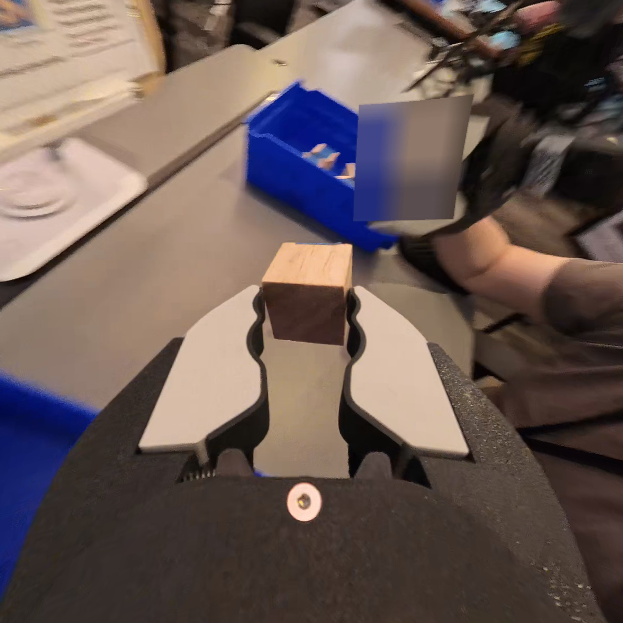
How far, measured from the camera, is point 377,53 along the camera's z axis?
3.547 feet

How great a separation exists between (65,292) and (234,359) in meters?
0.343

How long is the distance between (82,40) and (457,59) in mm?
1662

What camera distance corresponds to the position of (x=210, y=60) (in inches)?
24.47

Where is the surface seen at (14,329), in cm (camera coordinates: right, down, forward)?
(-30.2, 1.8, 27.9)

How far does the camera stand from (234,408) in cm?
7.0

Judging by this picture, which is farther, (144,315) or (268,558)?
(144,315)

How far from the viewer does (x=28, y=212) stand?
0.327m

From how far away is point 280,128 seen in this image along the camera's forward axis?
529 millimetres

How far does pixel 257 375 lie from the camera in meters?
0.079

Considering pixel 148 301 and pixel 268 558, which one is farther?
pixel 148 301

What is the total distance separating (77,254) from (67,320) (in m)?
0.089

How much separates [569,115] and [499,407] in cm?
505.8

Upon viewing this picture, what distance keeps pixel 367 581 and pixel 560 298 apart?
19.85 inches

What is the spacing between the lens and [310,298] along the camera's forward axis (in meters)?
0.128

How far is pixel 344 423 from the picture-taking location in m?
0.075

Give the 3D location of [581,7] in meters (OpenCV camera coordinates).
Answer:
(1.185, -1.336, 1.219)

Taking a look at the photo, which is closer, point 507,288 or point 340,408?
point 340,408

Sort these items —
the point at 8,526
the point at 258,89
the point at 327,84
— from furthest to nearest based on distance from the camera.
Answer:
the point at 327,84 → the point at 258,89 → the point at 8,526

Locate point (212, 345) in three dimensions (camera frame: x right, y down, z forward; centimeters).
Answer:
(-3.2, 1.1, 8.9)

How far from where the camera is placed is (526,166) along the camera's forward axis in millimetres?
248

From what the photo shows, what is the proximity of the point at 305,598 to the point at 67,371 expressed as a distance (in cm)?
34.4

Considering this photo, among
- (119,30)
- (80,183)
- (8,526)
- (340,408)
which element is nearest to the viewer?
(340,408)
